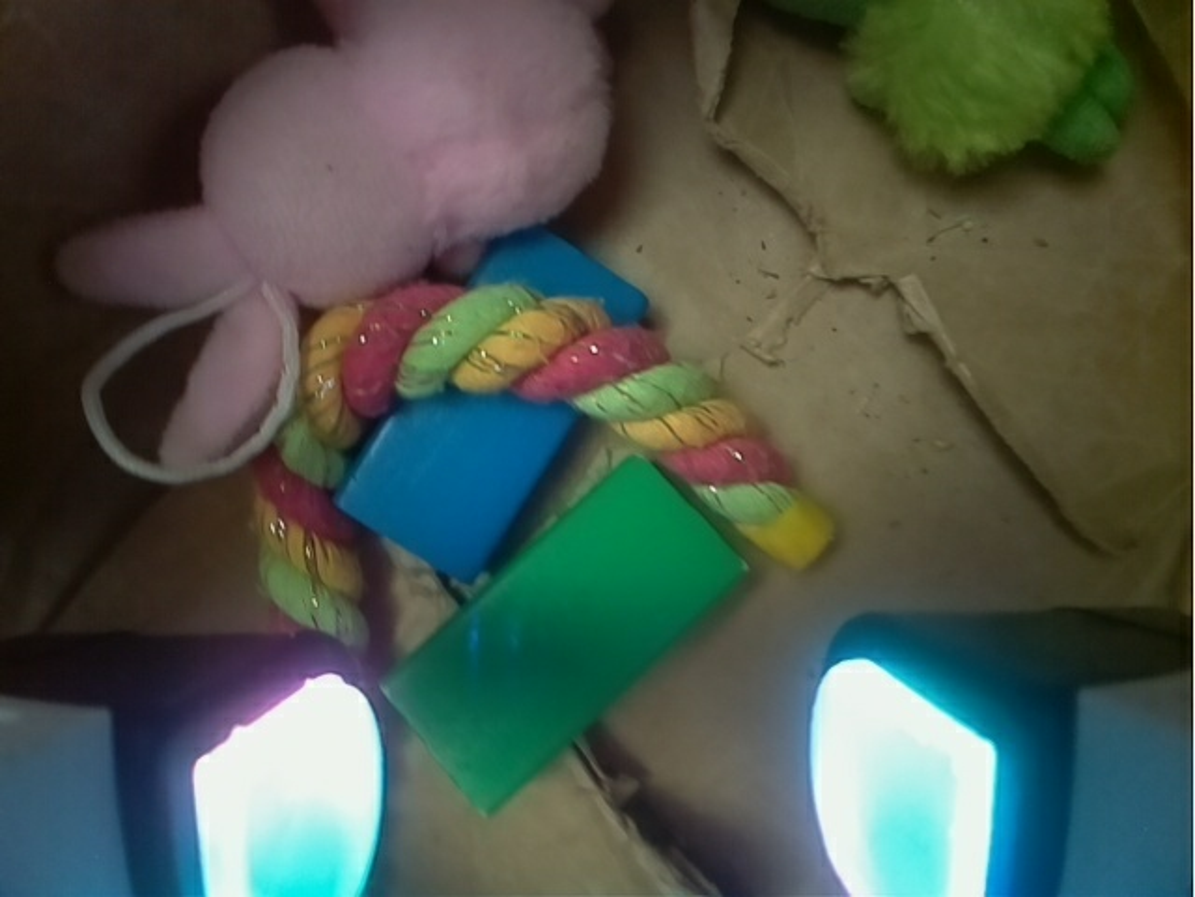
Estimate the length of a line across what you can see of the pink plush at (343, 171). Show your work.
Physical size ≈ 3.9 cm
Edge pixels: (265, 61), (416, 273)
Size in the image = √((416 - 265)² + (273 - 61)²) = 260 px
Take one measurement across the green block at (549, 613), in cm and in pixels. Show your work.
Physical size ≈ 3.2 cm
Edge pixels: (506, 566), (624, 693)
Size in the image = √((624 - 506)² + (693 - 566)²) = 173 px
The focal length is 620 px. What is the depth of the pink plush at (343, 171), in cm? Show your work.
Depth = focal length · physical size / size in the image = 620 · 3.9 / 260 = 9.3 cm
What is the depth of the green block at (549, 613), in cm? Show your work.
Depth = focal length · physical size / size in the image = 620 · 3.2 / 173 = 11.5 cm
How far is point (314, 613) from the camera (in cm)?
11.9
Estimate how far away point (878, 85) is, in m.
0.112
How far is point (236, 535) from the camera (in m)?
0.135
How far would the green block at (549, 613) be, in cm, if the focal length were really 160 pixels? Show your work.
Depth = focal length · physical size / size in the image = 160 · 3.2 / 173 = 3.0 cm
